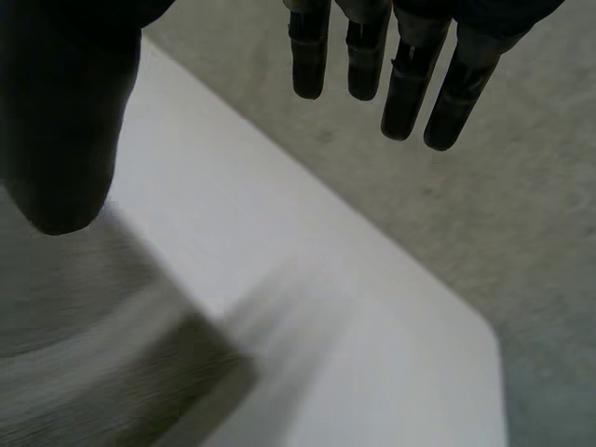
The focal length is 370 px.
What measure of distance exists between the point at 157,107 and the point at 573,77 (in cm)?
59.0

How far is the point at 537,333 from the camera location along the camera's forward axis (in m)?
0.60

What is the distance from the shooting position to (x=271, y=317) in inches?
13.91

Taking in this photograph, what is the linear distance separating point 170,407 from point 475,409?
358mm

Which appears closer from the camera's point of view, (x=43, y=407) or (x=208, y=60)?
(x=43, y=407)

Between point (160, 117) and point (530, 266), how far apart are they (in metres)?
0.61

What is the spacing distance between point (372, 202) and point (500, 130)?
0.745ft

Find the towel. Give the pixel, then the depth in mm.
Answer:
(102, 372), 238 mm

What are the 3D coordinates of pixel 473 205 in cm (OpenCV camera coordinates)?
(28.8, -2.4, 58.8)

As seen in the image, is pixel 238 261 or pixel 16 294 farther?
pixel 238 261

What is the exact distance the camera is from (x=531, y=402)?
2.070ft

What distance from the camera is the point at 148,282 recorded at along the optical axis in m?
0.31

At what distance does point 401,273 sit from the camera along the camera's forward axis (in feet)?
1.91

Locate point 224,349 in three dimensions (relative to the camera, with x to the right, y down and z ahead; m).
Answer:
(-0.058, 0.107, 0.302)

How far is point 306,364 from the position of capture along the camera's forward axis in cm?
33.1

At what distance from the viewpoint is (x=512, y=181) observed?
554 mm

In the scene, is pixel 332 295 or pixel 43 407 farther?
pixel 332 295

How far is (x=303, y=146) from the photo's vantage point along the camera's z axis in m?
0.69
